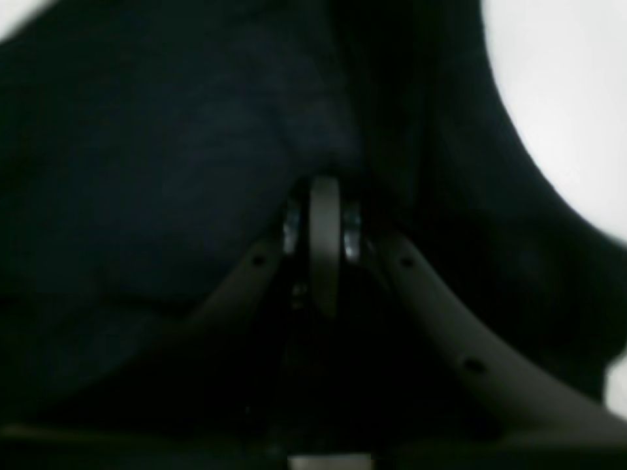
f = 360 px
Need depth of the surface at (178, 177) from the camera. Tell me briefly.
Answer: The depth is 5.8 inches.
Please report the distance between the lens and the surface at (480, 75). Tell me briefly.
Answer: About 4.4 inches.
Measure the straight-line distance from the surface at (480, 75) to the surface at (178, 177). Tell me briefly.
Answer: Approximately 4.6 inches.
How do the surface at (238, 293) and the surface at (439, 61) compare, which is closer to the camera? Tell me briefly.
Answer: The surface at (238, 293) sits closer.
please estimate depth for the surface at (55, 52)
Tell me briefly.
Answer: It's about 5.8 inches away.
